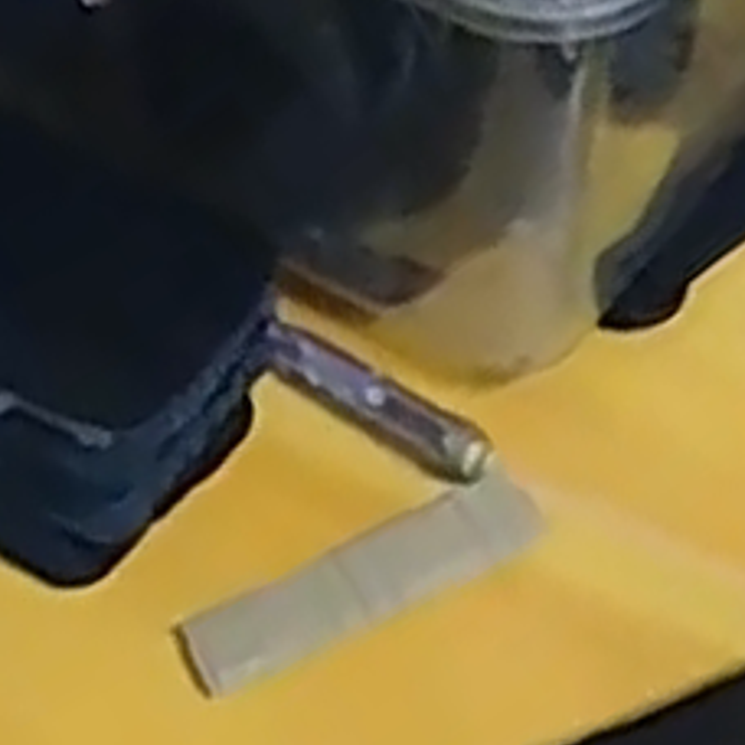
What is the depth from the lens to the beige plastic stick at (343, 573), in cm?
45.6
